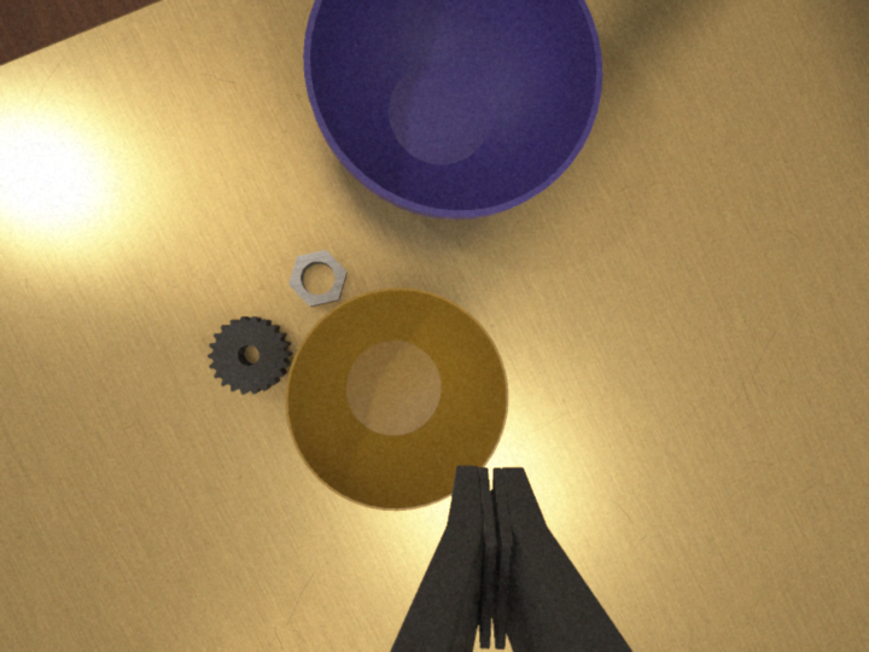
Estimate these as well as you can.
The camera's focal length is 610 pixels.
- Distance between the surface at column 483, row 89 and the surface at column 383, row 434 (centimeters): 19.0
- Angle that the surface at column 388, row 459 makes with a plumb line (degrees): 39
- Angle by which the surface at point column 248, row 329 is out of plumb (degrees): 90
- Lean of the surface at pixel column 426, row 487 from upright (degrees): 16
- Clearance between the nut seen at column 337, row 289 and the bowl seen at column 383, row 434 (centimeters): 1.6
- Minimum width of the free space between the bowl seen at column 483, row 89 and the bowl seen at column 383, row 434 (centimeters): 3.3
